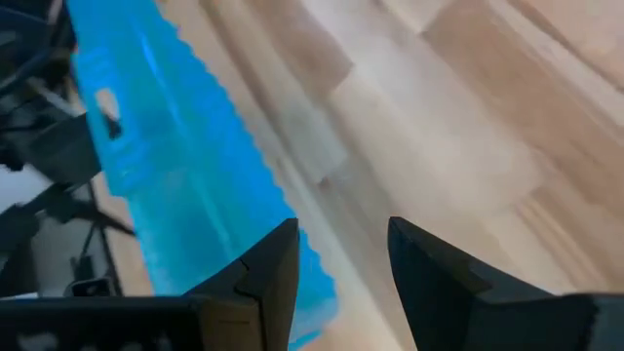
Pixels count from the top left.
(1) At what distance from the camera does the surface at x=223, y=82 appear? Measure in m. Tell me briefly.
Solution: Measured from the camera, the surface at x=223, y=82 is 0.312 metres away.
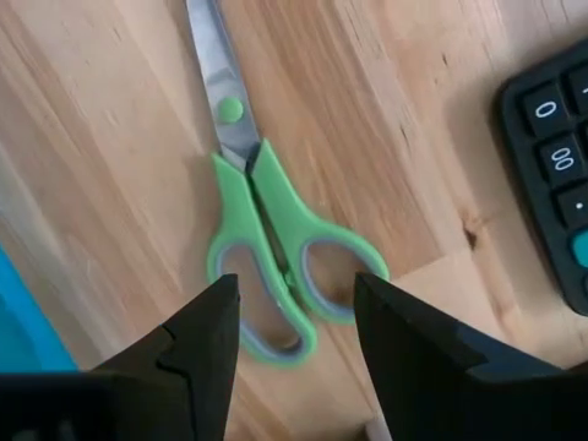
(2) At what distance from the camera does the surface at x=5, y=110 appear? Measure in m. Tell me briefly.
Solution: Measured from the camera, the surface at x=5, y=110 is 0.153 metres away.
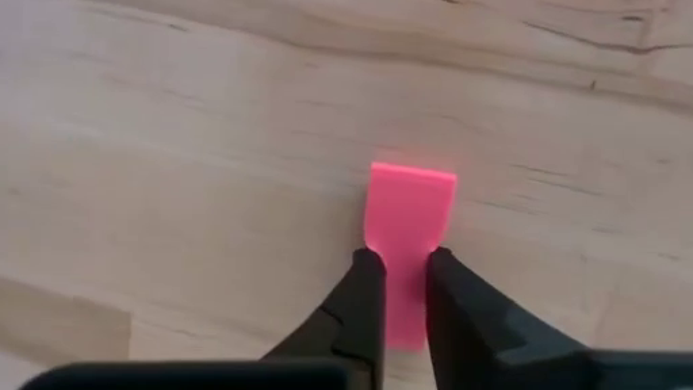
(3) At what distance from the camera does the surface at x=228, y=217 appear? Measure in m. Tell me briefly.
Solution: Measured from the camera, the surface at x=228, y=217 is 0.108 metres away.
